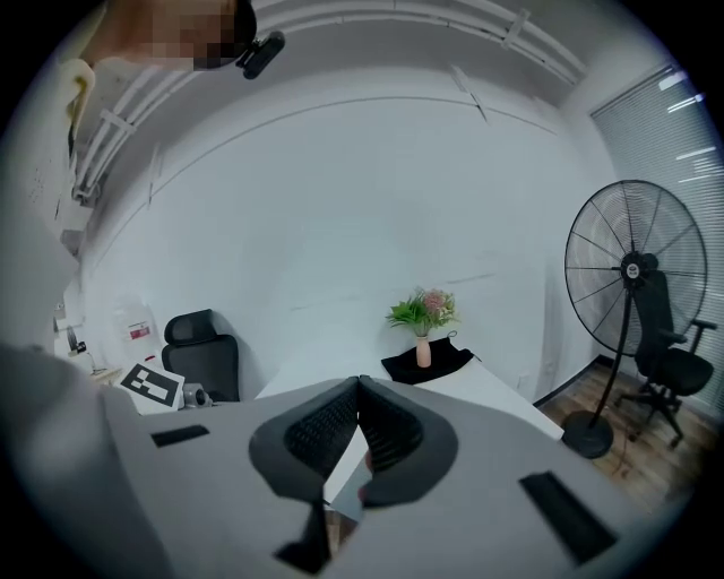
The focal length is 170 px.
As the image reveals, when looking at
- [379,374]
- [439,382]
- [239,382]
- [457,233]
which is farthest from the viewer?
[239,382]

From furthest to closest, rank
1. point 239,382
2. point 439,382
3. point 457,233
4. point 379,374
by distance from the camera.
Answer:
point 239,382 → point 457,233 → point 379,374 → point 439,382

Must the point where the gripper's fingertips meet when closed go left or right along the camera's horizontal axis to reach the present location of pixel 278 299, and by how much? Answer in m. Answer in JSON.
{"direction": "left", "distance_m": 0.368}

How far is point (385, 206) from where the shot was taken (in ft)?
2.288

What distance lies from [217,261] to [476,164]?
1439 millimetres

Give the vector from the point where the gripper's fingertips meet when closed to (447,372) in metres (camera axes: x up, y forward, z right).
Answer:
(-0.236, 0.434, 0.316)

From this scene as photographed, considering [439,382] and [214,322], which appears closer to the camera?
[439,382]

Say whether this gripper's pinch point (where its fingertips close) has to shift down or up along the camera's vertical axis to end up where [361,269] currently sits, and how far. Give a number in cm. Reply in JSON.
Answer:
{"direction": "up", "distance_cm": 14.8}

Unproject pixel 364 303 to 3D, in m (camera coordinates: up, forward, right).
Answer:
(-0.050, 0.729, 0.016)

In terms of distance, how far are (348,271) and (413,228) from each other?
0.338m

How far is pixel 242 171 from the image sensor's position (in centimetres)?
69.1

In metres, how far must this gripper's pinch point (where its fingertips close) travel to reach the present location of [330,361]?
0.708

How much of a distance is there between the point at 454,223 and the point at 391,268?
1.196 feet

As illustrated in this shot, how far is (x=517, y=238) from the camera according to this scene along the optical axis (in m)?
0.686

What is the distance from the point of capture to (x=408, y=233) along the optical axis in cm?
70.4

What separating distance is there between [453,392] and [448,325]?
0.348m

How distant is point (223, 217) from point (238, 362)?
0.748m

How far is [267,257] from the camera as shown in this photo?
0.723 m

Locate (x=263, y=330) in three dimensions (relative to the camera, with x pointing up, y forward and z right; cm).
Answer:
(-18.6, 74.6, -47.1)

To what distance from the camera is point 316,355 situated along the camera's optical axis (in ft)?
2.457

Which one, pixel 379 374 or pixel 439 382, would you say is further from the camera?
pixel 379 374

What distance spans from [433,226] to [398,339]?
529 mm

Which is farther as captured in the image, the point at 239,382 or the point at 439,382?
the point at 239,382

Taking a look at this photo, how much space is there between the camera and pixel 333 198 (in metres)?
0.699

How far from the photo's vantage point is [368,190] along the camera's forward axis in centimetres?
69.3

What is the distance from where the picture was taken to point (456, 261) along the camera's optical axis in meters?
0.706

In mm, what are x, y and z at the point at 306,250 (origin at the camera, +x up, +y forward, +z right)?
(183, 718, -242)
